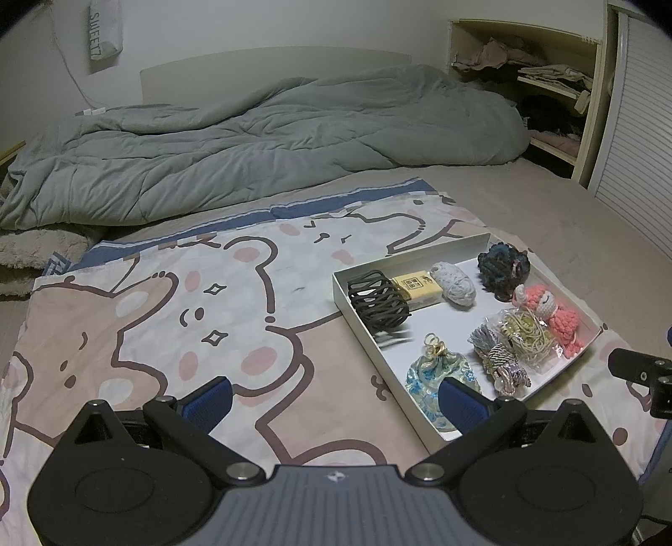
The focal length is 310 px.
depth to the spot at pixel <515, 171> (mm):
923
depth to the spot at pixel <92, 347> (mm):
382
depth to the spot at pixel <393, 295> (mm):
406
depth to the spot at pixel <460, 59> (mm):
1096
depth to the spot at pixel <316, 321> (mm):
433
